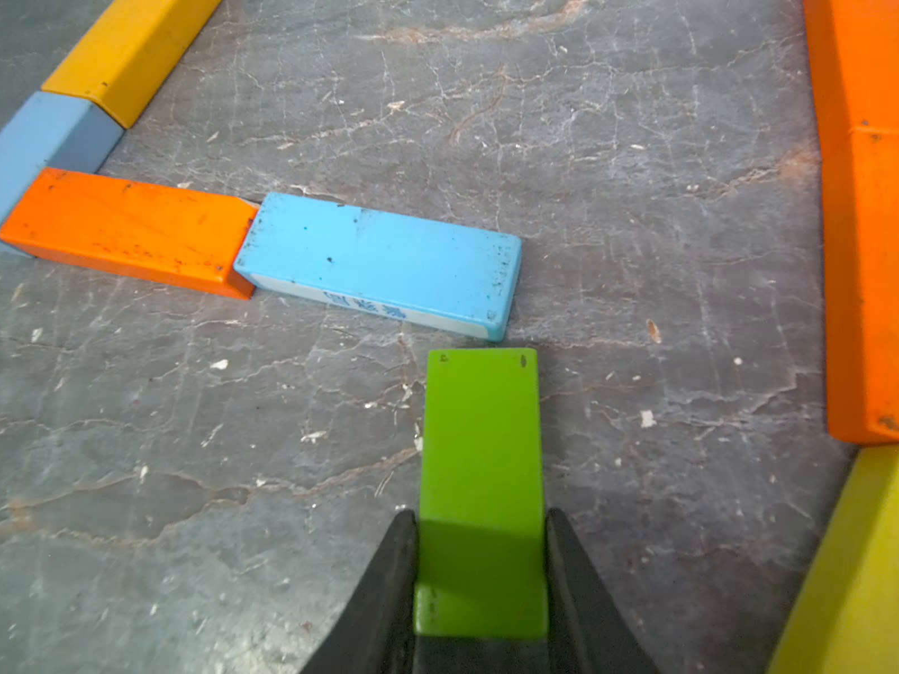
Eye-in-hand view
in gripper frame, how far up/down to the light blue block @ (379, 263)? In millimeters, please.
Move 53 millimeters up.
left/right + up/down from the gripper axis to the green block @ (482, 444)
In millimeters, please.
It's 1 millimeter left and 22 millimeters up.
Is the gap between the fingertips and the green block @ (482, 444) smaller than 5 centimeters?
Yes
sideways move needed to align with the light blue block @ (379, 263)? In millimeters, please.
33 millimeters left.
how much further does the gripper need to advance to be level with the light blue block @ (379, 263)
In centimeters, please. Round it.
I'd say 5 centimeters.
